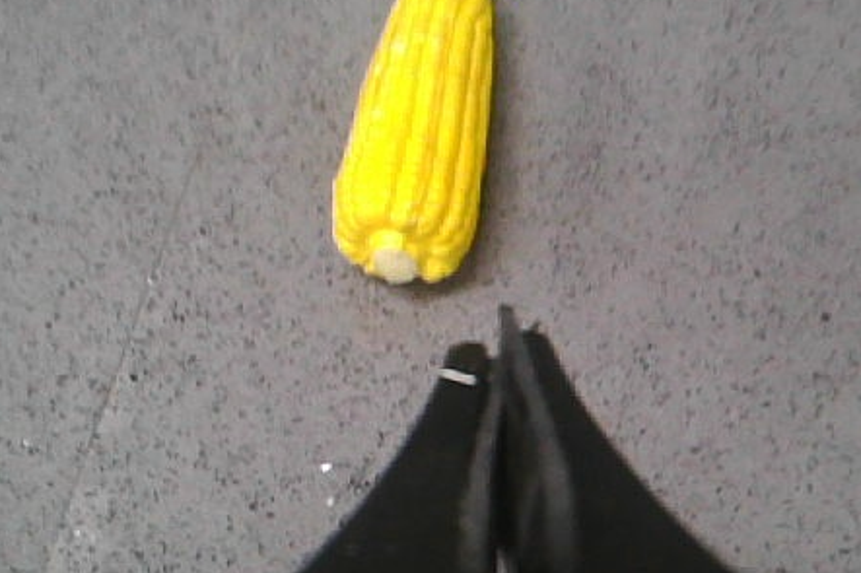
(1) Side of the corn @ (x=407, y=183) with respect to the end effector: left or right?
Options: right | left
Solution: left
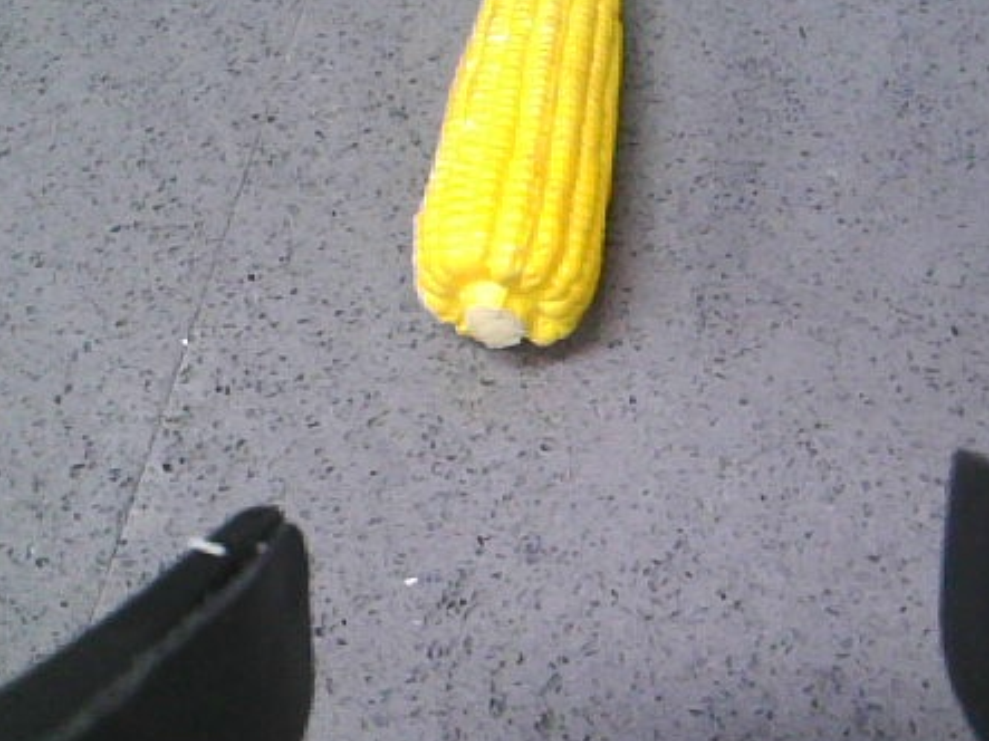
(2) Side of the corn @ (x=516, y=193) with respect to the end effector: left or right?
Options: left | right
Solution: left
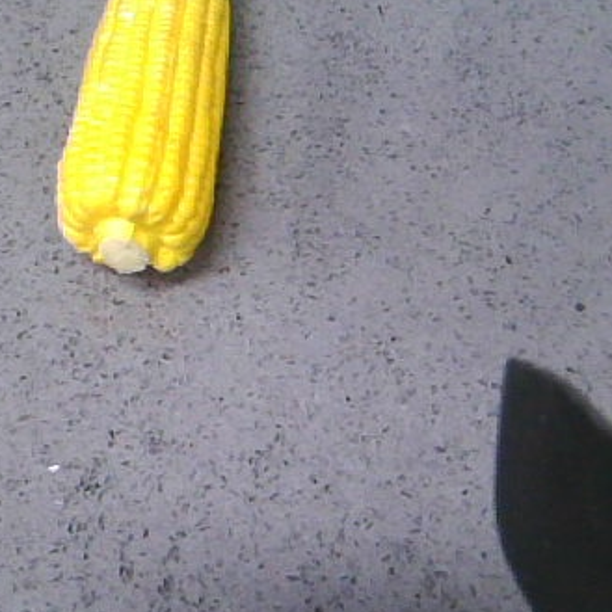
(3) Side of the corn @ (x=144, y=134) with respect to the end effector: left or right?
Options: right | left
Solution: left
